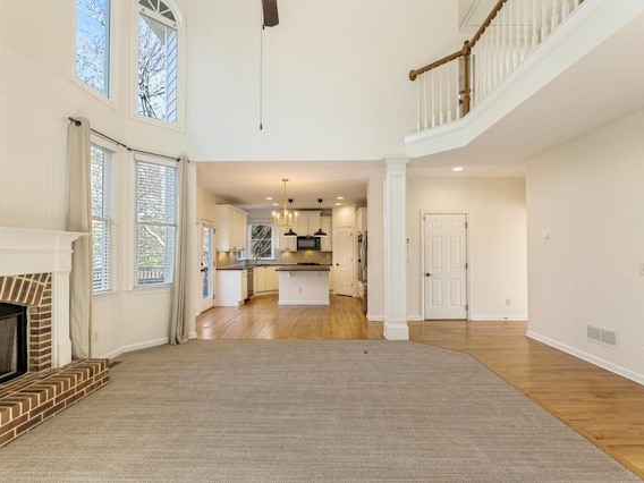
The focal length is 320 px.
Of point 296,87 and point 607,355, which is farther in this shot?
point 296,87

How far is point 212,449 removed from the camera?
6.95 ft

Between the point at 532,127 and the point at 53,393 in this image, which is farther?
the point at 532,127

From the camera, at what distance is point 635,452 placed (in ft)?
6.89

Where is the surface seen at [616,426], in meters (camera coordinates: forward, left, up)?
(2.40, -2.21, -1.39)

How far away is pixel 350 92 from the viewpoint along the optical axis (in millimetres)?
4793

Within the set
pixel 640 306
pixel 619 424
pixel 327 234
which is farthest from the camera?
pixel 327 234

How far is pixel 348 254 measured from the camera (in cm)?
936

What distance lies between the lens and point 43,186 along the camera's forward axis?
3.10 meters

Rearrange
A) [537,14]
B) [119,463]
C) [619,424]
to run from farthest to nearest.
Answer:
[537,14] > [619,424] > [119,463]

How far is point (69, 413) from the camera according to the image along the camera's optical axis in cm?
259

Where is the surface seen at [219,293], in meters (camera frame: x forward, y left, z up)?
(7.73, 2.45, -1.23)

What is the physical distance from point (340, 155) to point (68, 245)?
3.47 m

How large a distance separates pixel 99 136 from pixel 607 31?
15.5 ft

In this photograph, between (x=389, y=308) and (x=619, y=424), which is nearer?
(x=619, y=424)

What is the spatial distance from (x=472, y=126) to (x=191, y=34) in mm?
4227

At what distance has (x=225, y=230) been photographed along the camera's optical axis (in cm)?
803

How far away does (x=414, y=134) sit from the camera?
4.67 meters

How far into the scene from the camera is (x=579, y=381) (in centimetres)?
324

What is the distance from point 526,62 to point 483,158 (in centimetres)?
196

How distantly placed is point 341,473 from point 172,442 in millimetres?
1166

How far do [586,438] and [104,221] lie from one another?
16.6 feet

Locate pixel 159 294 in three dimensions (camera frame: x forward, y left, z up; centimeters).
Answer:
(456, 229, -74)
